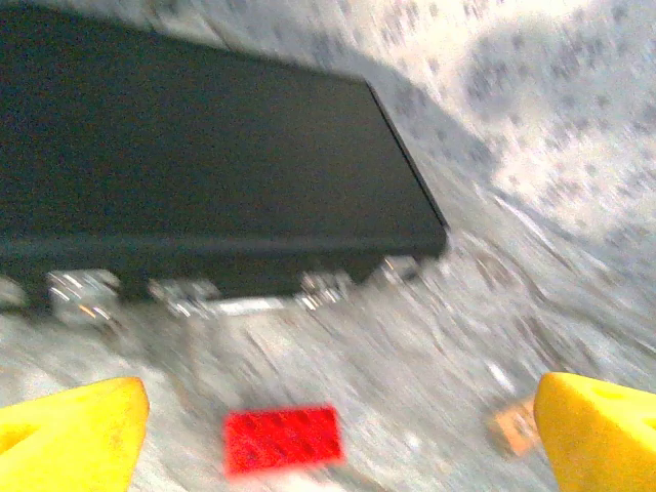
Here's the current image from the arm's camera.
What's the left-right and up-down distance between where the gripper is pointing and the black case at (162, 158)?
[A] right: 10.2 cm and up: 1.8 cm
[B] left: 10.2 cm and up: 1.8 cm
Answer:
[B]
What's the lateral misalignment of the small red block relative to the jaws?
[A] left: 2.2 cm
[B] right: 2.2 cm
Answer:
[A]
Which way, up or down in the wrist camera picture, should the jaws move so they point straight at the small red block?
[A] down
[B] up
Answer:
[A]
